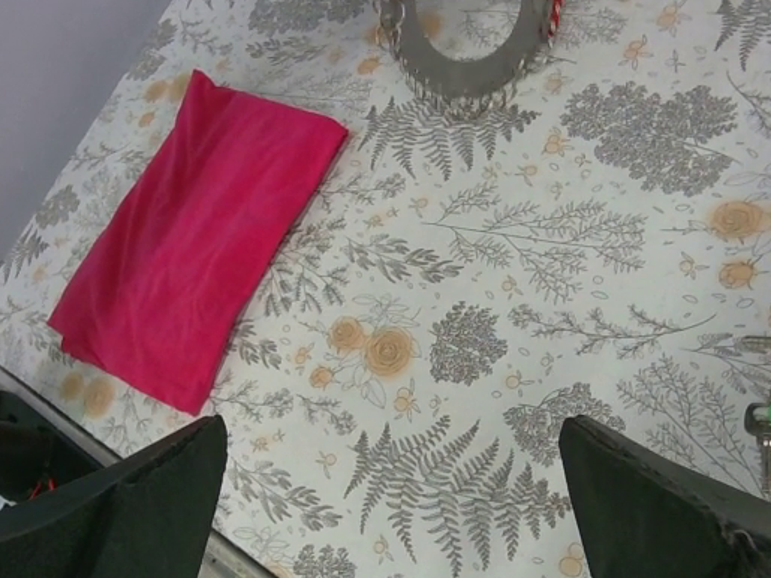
Compute the distance between the fingertips and the magenta cloth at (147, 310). [meters]
Answer: I'd put it at 0.438m.
